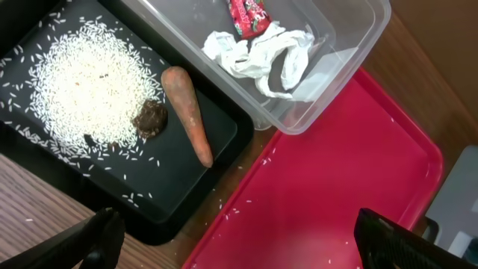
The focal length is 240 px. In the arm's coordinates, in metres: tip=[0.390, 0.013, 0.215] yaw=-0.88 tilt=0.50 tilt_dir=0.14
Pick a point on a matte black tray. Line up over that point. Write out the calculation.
Matte black tray: pixel (223, 138)
Going straight down, the gripper lands at: (190, 155)
Error right in the image ≈ 0.043 m
Error up in the image ≈ 0.022 m
Image right, in the arm's axes = (cos(yaw), sin(yaw)) = (cos(-0.88), sin(-0.88)) = (0.637, -0.771)
Image up, in the arm's axes = (-sin(yaw), cos(yaw)) = (0.771, 0.637)
Move = error right × image right + error up × image up = 0.043 × (0.637, -0.771) + 0.022 × (0.771, 0.637) = (0.044, -0.019) m
Target = tip + move = (0.390, 0.013) + (0.044, -0.019) = (0.434, -0.006) m
Length of the move = √(0.044² + (-0.019)²) = 0.048 m
Lined up before moving (within 0.02 m)? 0.048 ≥ 0.02, so no
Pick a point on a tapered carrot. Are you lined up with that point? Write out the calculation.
Tapered carrot: pixel (189, 112)
Going straight down, the gripper lands at: (190, 155)
Error right in the image ≈ -0.004 m
Error up in the image ≈ 0.054 m
Image right, in the arm's axes = (cos(yaw), sin(yaw)) = (cos(-0.88), sin(-0.88)) = (0.637, -0.771)
Image up, in the arm's axes = (-sin(yaw), cos(yaw)) = (0.771, 0.637)
Move = error right × image right + error up × image up = -0.004 × (0.637, -0.771) + 0.054 × (0.771, 0.637) = (0.039, 0.037) m
Target = tip + move = (0.390, 0.013) + (0.039, 0.037) = (0.429, 0.050) m
Length of the move = √(0.039² + 0.037²) = 0.054 m
Lined up (within 0.02 m)? 0.054 ≥ 0.02, so no
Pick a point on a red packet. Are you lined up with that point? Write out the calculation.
Red packet: pixel (249, 15)
Going straight down, the gripper lands at: (190, 155)
Error right in the image ≈ 0.071 m
Error up in the image ≈ 0.179 m
Image right, in the arm's axes = (cos(yaw), sin(yaw)) = (cos(-0.88), sin(-0.88)) = (0.637, -0.771)
Image up, in the arm's axes = (-sin(yaw), cos(yaw)) = (0.771, 0.637)
Move = error right × image right + error up × image up = 0.071 × (0.637, -0.771) + 0.179 × (0.771, 0.637) = (0.183, 0.059) m
Target = tip + move = (0.390, 0.013) + (0.183, 0.059) = (0.573, 0.072) m
Length of the move = √(0.183² + 0.059²) = 0.192 m
Lined up (within 0.02 m)? 0.192 ≥ 0.02, so no
